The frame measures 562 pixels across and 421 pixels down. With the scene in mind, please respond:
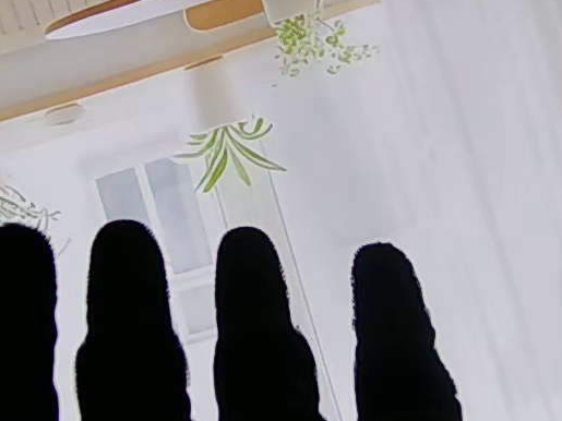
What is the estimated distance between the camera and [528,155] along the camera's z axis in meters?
0.47

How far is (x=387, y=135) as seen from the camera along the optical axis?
46.9 centimetres

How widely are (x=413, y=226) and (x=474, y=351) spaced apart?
0.11 metres

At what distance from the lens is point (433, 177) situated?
1.546ft

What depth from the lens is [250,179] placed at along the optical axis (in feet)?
1.57

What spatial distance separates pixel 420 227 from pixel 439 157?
0.06 metres

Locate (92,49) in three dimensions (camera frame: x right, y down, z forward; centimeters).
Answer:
(-15.3, -13.1, 47.7)

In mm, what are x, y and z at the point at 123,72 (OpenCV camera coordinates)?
(-128, -113, 480)

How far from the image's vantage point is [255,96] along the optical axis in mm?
474

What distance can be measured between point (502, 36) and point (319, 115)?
6.30 inches

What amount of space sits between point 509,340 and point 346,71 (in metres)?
0.25

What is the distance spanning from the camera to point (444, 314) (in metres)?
0.48

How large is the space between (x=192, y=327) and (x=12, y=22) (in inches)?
11.11

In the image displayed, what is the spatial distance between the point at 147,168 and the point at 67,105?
83 millimetres

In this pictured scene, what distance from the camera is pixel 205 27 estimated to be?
473 millimetres

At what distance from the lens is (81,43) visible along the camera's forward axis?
476 millimetres

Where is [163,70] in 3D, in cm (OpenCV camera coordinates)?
(-9.6, -11.5, 47.9)

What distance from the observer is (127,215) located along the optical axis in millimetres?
494
